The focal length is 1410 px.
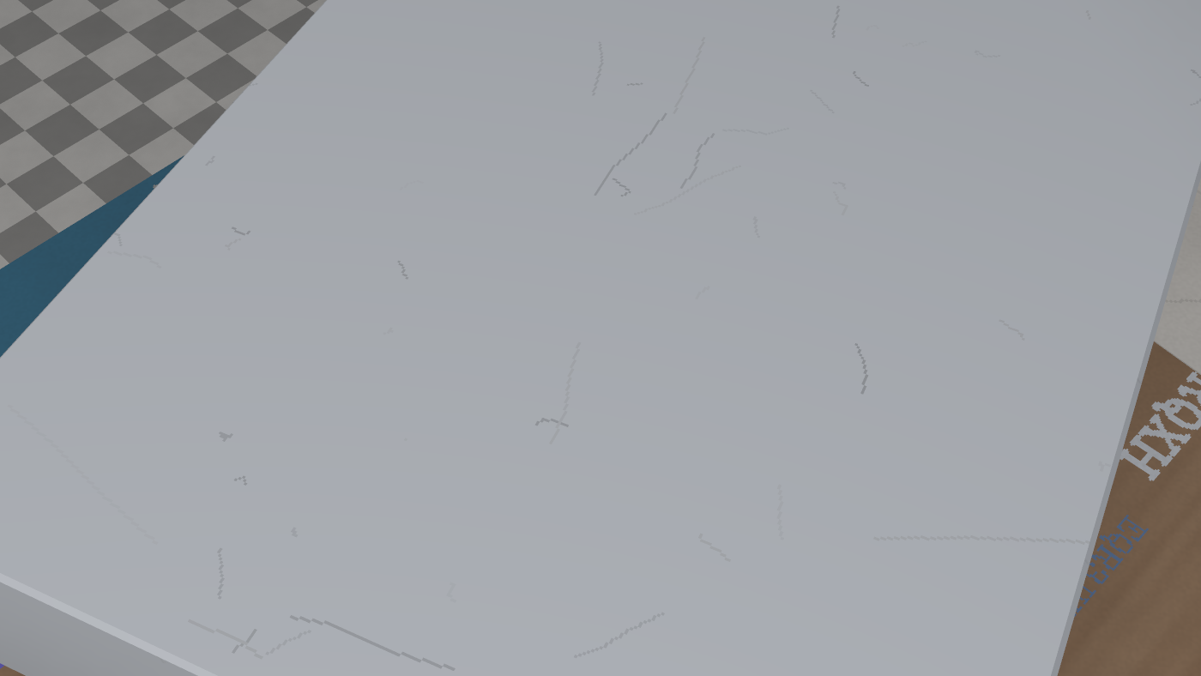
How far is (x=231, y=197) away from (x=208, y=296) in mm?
20

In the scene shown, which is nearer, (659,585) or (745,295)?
(659,585)

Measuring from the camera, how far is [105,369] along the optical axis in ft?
0.66

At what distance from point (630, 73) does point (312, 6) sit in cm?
141.3

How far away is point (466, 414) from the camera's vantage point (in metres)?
0.19

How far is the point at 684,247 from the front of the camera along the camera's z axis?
213 millimetres

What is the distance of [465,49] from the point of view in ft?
0.79

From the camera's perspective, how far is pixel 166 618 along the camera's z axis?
176 mm

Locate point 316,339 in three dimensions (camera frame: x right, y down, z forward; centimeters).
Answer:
(-4.1, 0.0, 20.3)

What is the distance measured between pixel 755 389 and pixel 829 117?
2.25 inches

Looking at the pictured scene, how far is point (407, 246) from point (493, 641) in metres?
0.07

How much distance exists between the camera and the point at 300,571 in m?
0.18

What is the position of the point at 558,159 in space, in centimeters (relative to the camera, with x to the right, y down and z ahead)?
(-0.7, -2.8, 22.5)

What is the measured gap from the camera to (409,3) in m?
0.25

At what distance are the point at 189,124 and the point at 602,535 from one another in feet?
4.48

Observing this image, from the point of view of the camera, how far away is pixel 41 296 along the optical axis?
262 millimetres

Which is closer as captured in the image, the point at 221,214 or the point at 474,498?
the point at 474,498

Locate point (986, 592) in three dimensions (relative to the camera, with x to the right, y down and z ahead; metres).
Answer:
(0.048, 0.032, 0.177)

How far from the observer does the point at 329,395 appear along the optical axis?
0.20 meters

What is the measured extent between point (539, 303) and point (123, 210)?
11.1cm

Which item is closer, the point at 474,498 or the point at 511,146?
the point at 474,498
